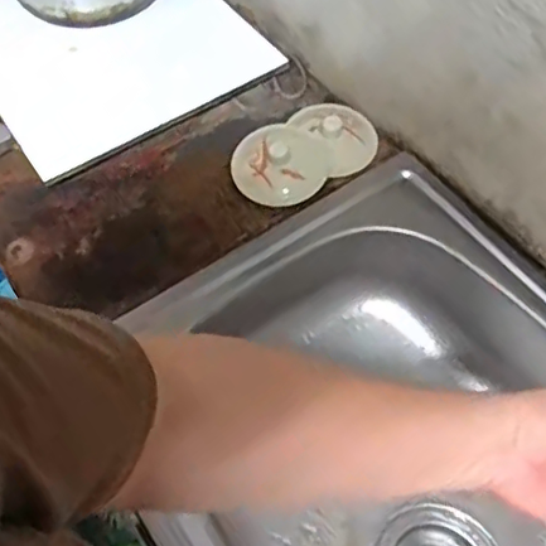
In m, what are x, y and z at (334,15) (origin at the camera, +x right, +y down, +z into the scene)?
(0.062, -0.265, 0.718)

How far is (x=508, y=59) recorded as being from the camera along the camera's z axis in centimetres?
57.1

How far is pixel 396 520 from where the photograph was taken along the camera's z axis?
0.699 meters

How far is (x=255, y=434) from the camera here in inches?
14.47

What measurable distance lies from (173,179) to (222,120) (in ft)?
0.305

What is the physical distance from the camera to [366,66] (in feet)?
2.393

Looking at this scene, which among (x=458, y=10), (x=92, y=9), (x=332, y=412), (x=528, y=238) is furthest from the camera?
(x=92, y=9)

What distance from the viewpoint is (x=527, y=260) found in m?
0.683

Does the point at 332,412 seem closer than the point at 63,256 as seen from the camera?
Yes

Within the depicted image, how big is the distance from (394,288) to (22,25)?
0.506 metres

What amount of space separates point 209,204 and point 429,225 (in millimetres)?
214

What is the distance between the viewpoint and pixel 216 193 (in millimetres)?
704

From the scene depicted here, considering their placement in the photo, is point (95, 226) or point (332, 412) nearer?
point (332, 412)

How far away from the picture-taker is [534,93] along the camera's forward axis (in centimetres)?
57.3

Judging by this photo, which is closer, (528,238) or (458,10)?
(458,10)

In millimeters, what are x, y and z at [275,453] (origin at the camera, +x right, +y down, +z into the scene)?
(0, 91, 373)

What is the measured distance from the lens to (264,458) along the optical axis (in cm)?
37.2

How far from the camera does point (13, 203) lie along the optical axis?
687 mm

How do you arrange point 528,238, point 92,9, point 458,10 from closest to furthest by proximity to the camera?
1. point 458,10
2. point 528,238
3. point 92,9

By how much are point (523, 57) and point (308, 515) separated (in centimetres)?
44.1

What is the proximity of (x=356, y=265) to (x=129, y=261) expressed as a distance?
22.2cm

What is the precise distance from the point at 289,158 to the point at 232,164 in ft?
0.192

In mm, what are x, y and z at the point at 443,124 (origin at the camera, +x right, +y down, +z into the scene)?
(155, -140, 675)
